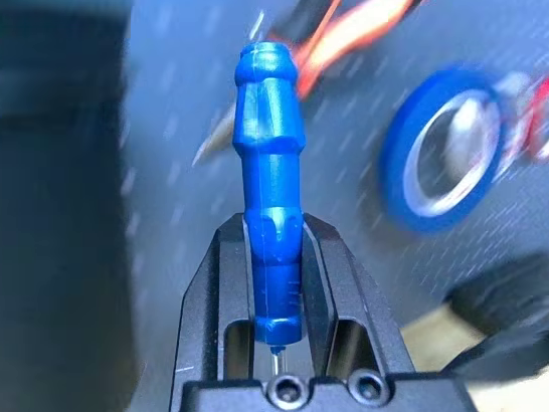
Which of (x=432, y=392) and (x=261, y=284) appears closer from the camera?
(x=432, y=392)

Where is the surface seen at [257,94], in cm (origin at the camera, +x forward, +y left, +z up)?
(12.1, 0.5, 3.4)

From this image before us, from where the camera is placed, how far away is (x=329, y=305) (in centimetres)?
9.1

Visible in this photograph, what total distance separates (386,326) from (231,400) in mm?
38

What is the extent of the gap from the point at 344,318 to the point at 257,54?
0.081 metres

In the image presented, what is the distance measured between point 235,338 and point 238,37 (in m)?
0.170

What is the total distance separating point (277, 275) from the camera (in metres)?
0.118

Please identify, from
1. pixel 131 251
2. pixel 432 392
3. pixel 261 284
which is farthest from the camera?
pixel 131 251

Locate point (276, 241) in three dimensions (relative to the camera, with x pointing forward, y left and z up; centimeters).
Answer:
(11.7, 0.0, -1.1)

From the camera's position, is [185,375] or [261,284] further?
[261,284]

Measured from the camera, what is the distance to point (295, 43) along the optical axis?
8.67 inches

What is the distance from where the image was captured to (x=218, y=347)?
0.264ft

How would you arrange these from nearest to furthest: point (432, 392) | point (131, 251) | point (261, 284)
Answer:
point (432, 392) < point (261, 284) < point (131, 251)

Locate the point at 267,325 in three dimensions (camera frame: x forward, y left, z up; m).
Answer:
(0.118, 0.002, -0.036)

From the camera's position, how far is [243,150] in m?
0.120

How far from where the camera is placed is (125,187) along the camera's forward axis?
0.202 metres

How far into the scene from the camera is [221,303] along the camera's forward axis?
0.089m

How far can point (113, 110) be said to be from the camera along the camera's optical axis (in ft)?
0.600

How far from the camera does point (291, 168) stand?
0.398 feet

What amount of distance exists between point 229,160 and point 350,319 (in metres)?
0.167

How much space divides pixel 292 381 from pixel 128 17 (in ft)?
0.553
